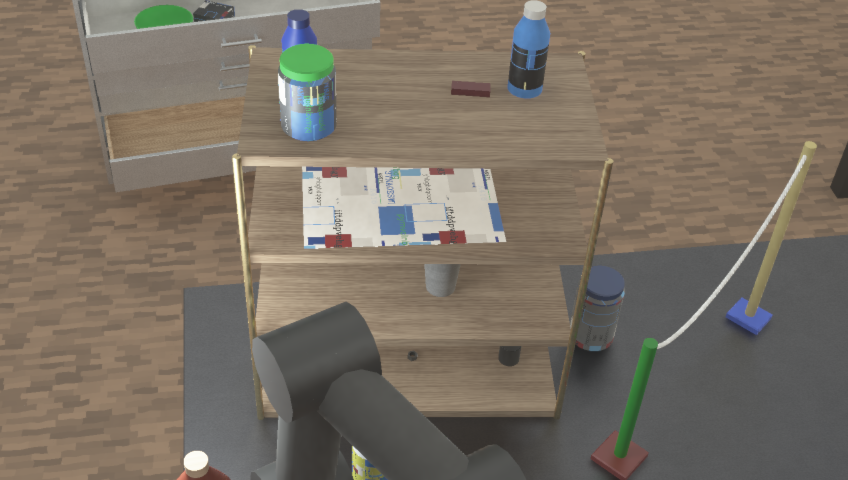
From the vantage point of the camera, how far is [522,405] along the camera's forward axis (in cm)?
184.5

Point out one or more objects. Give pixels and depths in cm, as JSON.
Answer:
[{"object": "cylinder", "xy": [509, 355], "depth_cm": 188.7}, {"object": "block", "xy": [470, 89], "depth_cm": 156.2}]

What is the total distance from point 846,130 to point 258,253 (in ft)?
8.61

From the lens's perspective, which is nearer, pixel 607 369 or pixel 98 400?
pixel 607 369

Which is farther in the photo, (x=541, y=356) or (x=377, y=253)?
(x=541, y=356)

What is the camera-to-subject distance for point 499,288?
1.79 meters

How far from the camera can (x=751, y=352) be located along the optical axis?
6.491ft

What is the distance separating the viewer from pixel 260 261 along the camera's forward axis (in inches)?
62.10

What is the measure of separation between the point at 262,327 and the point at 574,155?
57.0 cm

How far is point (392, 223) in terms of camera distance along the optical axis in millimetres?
1629

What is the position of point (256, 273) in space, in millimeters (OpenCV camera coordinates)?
(-458, 92, 2984)

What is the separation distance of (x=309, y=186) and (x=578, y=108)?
430 millimetres

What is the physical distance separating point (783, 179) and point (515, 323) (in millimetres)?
1941

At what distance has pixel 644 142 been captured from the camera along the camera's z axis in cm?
349.4

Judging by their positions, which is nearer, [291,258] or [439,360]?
[291,258]

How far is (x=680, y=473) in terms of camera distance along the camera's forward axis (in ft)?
5.83

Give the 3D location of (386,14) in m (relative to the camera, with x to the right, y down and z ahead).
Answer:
(-0.137, -0.825, 3.991)

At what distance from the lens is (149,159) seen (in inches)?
116.35
